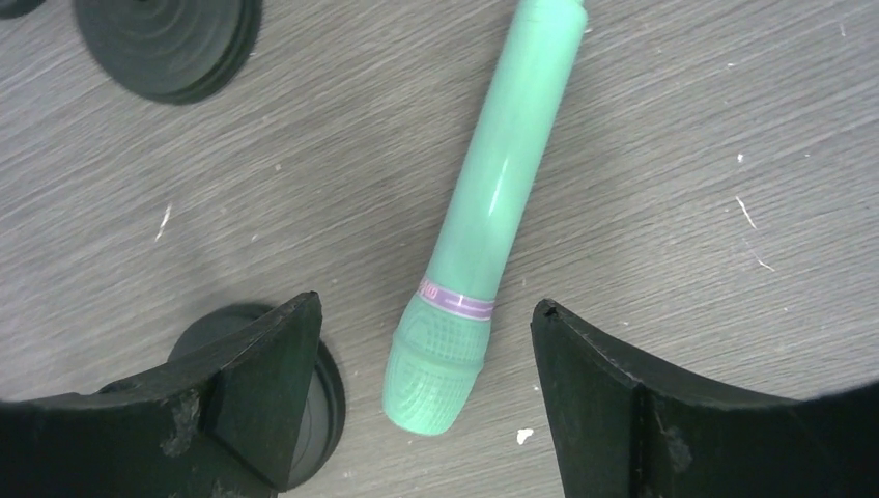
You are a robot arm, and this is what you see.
Distance from the claw tips to the teal-green plastic stick microphone at (441, 336) is estimated at 0.05 m.
